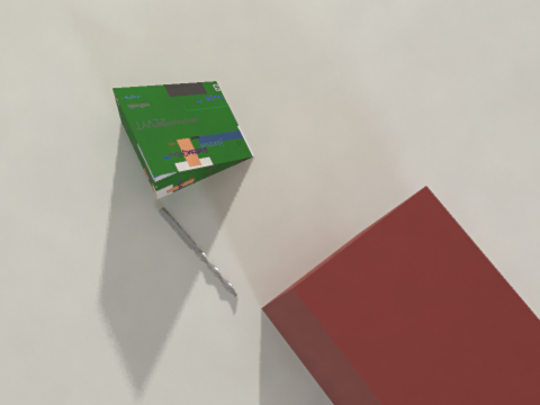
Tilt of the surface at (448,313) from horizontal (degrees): 0
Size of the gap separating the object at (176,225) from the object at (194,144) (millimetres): 6
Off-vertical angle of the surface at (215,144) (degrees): 53
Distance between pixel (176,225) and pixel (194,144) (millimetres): 48
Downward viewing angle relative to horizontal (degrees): 74
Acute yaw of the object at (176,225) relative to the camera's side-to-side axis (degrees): 47
